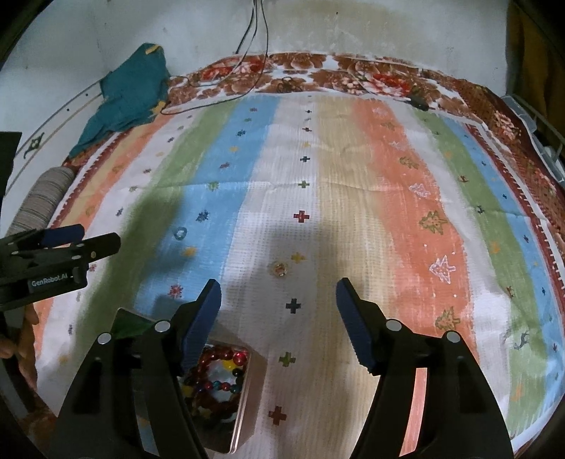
how far away is the spot at column 386, row 280 from the camera in this shot 8.6 in
how far away is the spot at column 318, row 329 from the camera in this shot 7.6 in
how far away is the spot at column 367, row 284 from the camera in this shot 8.6 in
how far away is the spot at column 301, row 207 from the camera in this shot 11.2 in
how far away is the spot at column 290, row 300 from the camera in this shot 8.5 in
how far away is the spot at column 368, row 208 from the camera in this shot 10.8 in
